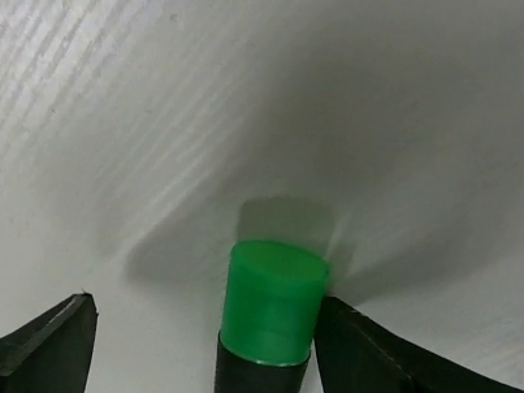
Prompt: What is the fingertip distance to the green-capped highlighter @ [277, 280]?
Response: 3.3 cm.

